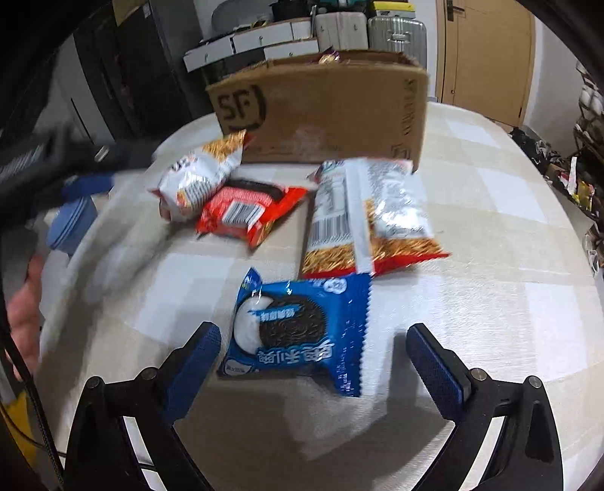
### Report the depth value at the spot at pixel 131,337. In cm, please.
Roughly 15.3 centimetres from the viewpoint.

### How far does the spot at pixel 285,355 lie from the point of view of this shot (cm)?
Roughly 11.2 centimetres from the viewpoint.

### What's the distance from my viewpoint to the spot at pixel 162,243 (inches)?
8.2 inches.

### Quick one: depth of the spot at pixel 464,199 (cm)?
It's roughly 18.7 centimetres from the lens.

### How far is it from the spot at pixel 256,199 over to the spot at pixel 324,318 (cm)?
I get 11.3 centimetres.

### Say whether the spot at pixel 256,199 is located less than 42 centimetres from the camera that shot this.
yep

